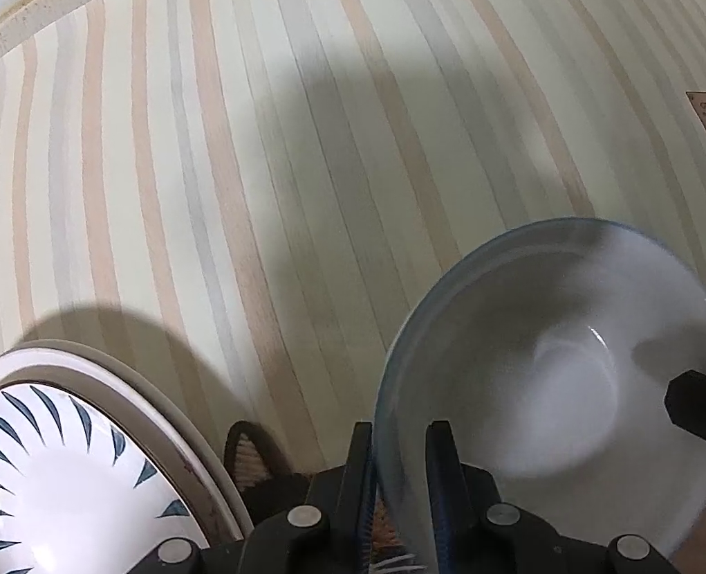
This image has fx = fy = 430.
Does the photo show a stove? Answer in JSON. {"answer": false}
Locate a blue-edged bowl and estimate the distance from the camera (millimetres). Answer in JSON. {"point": [554, 379], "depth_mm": 140}
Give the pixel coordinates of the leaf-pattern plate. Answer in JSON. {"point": [70, 511]}
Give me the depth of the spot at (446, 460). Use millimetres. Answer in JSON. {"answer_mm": 91}
